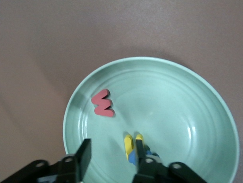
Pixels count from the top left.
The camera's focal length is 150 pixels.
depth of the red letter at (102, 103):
19.8 centimeters
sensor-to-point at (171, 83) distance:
17.4 centimeters
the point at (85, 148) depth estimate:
13.8 centimeters
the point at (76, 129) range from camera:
20.8 centimeters
